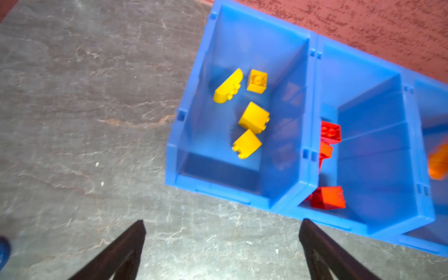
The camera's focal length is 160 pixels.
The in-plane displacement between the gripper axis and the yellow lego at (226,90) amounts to 1.0 centimeters right and 3.6 centimeters up.
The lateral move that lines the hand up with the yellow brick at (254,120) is 5.7 centimeters right.
